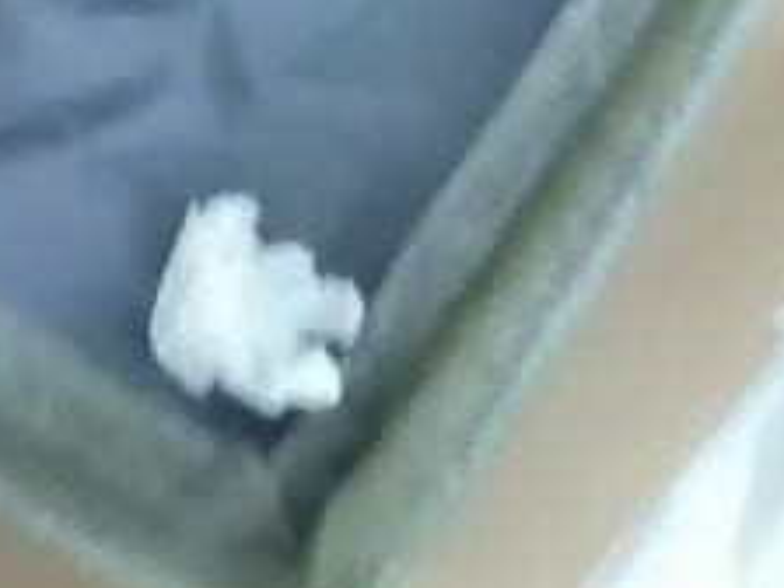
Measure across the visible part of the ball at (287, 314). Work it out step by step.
Actual size ≈ 6.5 cm
Opposite edges: (161, 277), (359, 336)
Size in the image = √((359 - 161)² + (336 - 277)²) = 207 px
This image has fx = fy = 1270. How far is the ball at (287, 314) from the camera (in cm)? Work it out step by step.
Distance = focal length × actual size / size in the image = 1270 × 6.5 / 207 = 39.9 cm
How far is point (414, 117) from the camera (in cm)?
40.3
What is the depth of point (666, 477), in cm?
43.6
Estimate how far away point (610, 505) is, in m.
0.43
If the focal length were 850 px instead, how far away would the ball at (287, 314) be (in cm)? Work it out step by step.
Distance = focal length × actual size / size in the image = 850 × 6.5 / 207 = 26.7 cm
